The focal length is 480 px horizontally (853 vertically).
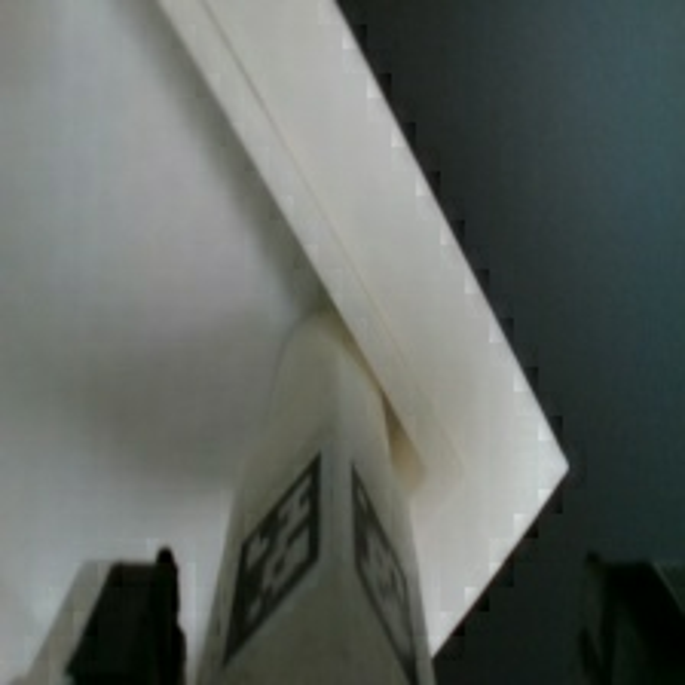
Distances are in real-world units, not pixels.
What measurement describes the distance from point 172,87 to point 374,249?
6.0 centimetres

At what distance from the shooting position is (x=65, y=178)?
132 mm

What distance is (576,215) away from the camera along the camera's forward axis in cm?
14.2

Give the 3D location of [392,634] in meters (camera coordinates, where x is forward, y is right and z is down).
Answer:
(0.079, 0.007, 0.027)

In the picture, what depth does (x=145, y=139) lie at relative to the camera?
0.427 ft

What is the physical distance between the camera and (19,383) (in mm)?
143

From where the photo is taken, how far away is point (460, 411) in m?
0.120

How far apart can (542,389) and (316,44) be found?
9.4cm

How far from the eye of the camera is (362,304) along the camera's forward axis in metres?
0.114

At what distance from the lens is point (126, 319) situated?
140 mm

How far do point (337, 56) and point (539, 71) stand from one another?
0.063 m

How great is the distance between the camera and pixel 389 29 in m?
0.131

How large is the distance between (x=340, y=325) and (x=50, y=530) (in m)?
0.100

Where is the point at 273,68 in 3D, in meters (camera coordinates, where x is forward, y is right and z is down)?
(0.104, -0.016, -0.032)

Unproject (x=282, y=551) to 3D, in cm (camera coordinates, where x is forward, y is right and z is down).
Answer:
(7.3, -1.0, 1.8)

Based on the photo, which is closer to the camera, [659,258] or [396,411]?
[396,411]

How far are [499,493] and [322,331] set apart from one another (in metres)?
0.052

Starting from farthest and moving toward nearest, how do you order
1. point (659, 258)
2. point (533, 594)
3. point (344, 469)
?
point (533, 594) → point (659, 258) → point (344, 469)

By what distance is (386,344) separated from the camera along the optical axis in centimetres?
11.6

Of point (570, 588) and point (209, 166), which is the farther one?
point (570, 588)

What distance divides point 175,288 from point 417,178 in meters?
0.072

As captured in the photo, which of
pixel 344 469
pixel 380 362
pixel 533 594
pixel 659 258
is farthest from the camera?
pixel 533 594

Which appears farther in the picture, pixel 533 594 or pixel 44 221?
pixel 533 594
